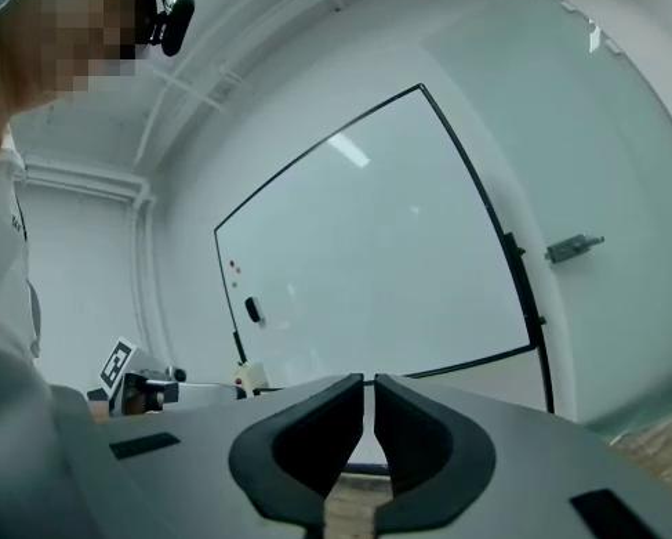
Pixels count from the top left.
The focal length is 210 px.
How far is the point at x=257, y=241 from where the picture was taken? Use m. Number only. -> 0.907
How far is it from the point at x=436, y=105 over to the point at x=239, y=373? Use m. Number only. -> 1.310
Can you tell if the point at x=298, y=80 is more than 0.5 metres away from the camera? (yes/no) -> Yes.
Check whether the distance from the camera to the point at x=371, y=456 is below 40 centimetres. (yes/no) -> No.
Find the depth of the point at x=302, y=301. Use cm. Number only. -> 78.1
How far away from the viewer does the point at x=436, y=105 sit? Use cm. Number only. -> 49.9
